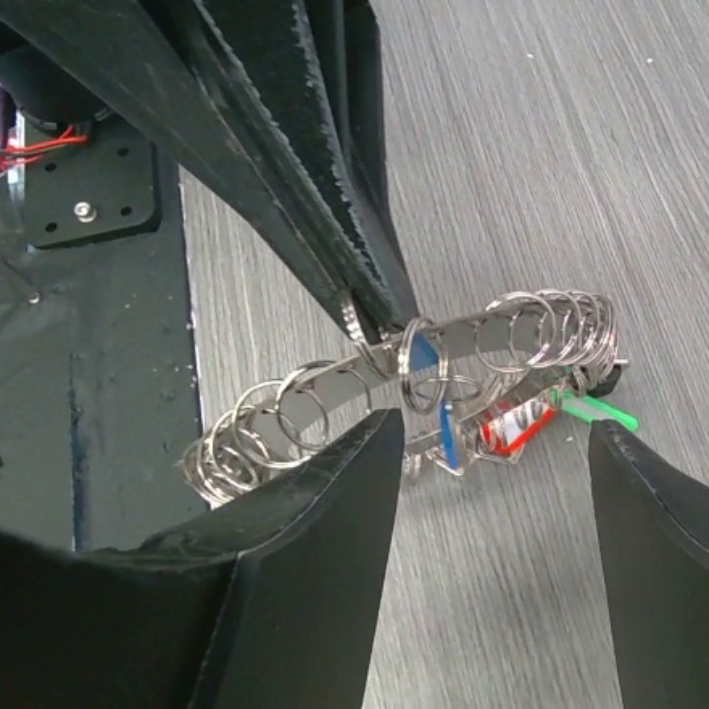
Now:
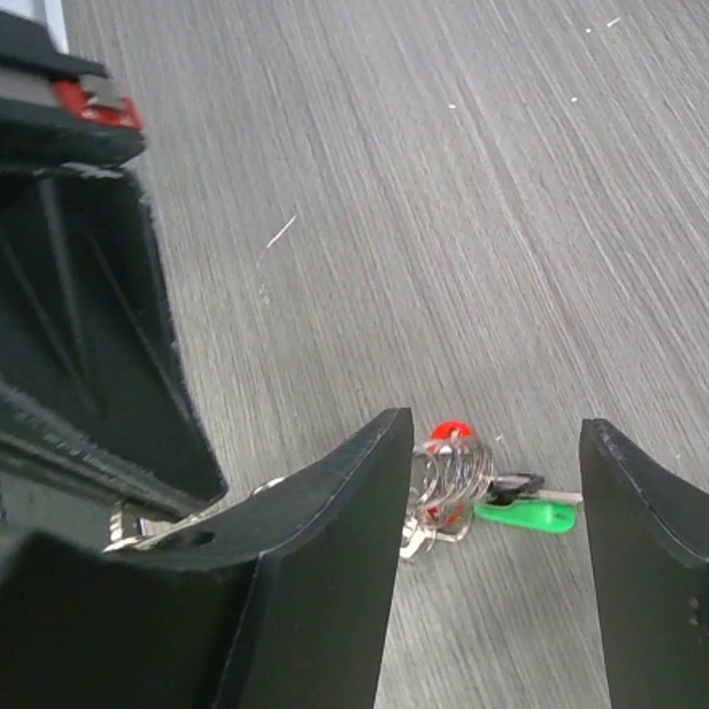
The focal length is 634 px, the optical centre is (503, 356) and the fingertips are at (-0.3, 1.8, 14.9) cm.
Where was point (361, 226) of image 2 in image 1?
[434, 161]
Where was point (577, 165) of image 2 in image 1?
[648, 123]
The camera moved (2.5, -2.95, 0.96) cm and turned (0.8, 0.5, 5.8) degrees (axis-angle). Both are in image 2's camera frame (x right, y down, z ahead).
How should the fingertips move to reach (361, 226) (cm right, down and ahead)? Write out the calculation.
Same point in image 1: (434, 161)
Lens distortion: small
Without the rotation = (434, 161) rotated by (-0.8, -0.5, -5.8) degrees = (410, 179)
Parallax in x = 410 - 361 = 49 px
Pixels from centre = 410 - 503 = -93 px
Depth = (focal length * move right - pixels from centre * move ahead) / parallax = (634 * 2.5 - (-93) * 0.96) / 49 = (1585 - (-89.28)) / 49 = 1674.28 / 49 = 34.2 cm
Right of the camera = (x - centre x) * depth / focal length = (361 - 503) * 34.2 / 634 = -7.7 cm
Down from the camera = (y - centre y) * depth / focal length = (226 - 356) * 34.2 / 634 = -7.0 cm
Offset = (right, down, depth) - fingertips = (-7.7, -7.0, 34.2) - (-0.3, 1.8, 14.9) = (-7.4, -8.8, 19.3) cm
Between the fingers? no
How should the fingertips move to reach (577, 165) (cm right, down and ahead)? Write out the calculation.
Same point in image 1: (648, 123)
Lens distortion: small
Without the rotation = (648, 123) rotated by (-0.8, -0.5, -5.8) degrees = (618, 120)
Parallax in y = 120 - 165 = -45 px
Pixels from centre = 120 - 356 = -236 px
Depth = (focal length * move down - pixels from centre * move ahead) / parallax = (634 * (-2.95) - (-236) * 0.96) / (-45) = (-1870.3 - (-226.56)) / (-45) = -1643.74 / (-45) = 36.5 cm
Right of the camera = (x - centre x) * depth / focal length = (577 - 503) * 36.5 / 634 = 4.3 cm
Down from the camera = (y - centre y) * depth / focal length = (165 - 356) * 36.5 / 634 = -11.0 cm
Offset = (right, down, depth) - fingertips = (4.3, -11.0, 36.5) - (-0.3, 1.8, 14.9) = (4.6, -12.8, 21.6) cm
Between the fingers? no
